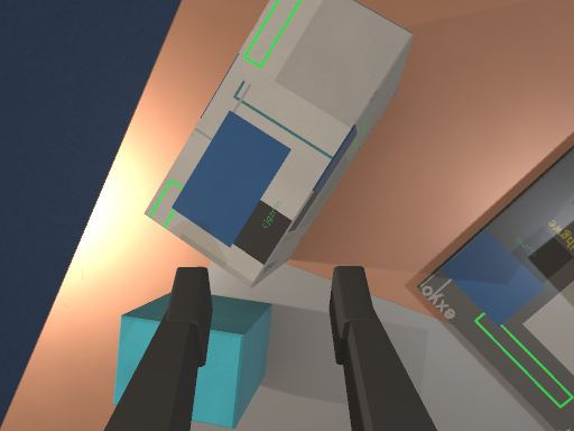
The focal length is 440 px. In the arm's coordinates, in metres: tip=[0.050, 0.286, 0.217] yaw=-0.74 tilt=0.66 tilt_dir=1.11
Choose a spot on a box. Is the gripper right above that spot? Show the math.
Box: at (281, 133)
Where the gripper would land, going straight down: (322, 240)
Offset right in the image ≈ -0.009 m
Offset up in the image ≈ 0.054 m
Image right, in the arm's axes = (cos(yaw), sin(yaw)) = (cos(-0.74), sin(-0.74)) = (0.738, -0.674)
Image up, in the arm's axes = (-sin(yaw), cos(yaw)) = (0.674, 0.738)
Move = offset right · image right + offset up · image up = -0.009 · (0.738, -0.674) + 0.054 · (0.674, 0.738) = (0.030, 0.046) m
New position = tip + move = (0.050, 0.286) + (0.030, 0.046) = (0.080, 0.332) m
Distance to move = √(0.030² + 0.046²) = 0.055 m
Lined up (within 0.02 m)? 0.055 ≥ 0.02, so no
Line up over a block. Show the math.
Block: at (225, 357)
Where the gripper would land, going straight down: (322, 240)
Offset right in the image ≈ -0.042 m
Offset up in the image ≈ -0.053 m
Image right, in the arm's axes = (cos(yaw), sin(yaw)) = (cos(-0.74), sin(-0.74)) = (0.738, -0.674)
Image up, in the arm's axes = (-sin(yaw), cos(yaw)) = (0.674, 0.738)
Move = offset right · image right + offset up · image up = -0.042 · (0.738, -0.674) + (-0.053) · (0.674, 0.738) = (-0.067, -0.011) m
New position = tip + move = (0.050, 0.286) + (-0.067, -0.011) = (-0.017, 0.275) m
Distance to move = √((-0.067)² + (-0.011)²) = 0.068 m
Lined up to begin with (within 0.02 m)? 0.068 ≥ 0.02, so no
